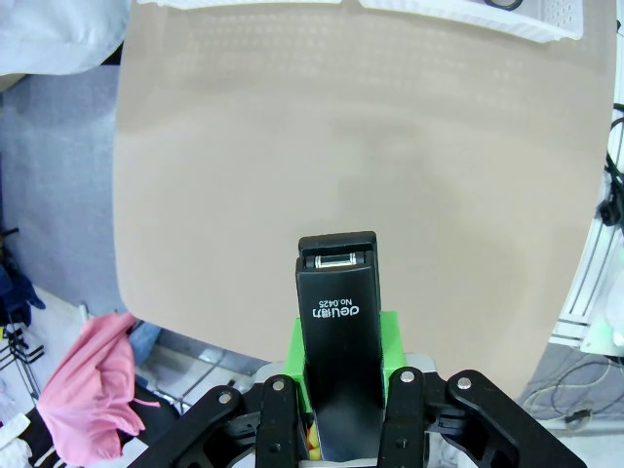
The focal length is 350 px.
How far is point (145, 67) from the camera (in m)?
0.37
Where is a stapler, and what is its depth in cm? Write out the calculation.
Position in the image: (338, 362)
Edges: (304, 349), (381, 344)
Span in the image = √((381 − 304)² + (349 − 344)²) = 77 px
Real span ≈ 2.7 cm
Distance from the camera = focal length × real span / span in the image = 350 × 2.7 / 77 = 12.3 cm
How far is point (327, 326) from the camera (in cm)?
12.0
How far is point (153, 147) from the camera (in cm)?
40.3
